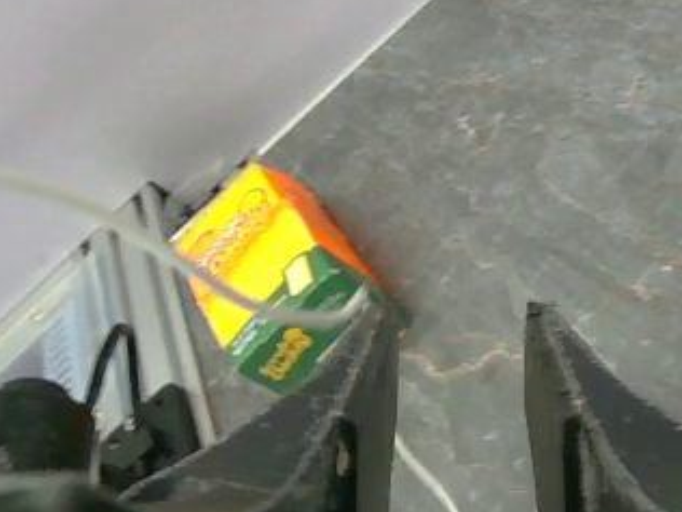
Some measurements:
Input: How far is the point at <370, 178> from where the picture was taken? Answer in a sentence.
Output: Along the camera's viewing axis, the point at <370, 178> is 537 mm out.
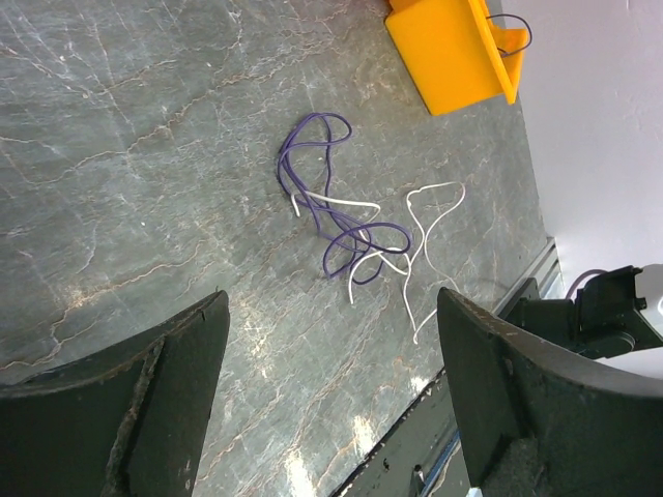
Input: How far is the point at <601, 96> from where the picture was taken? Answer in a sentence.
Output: Along the camera's viewing axis, the point at <601, 96> is 646 mm out.
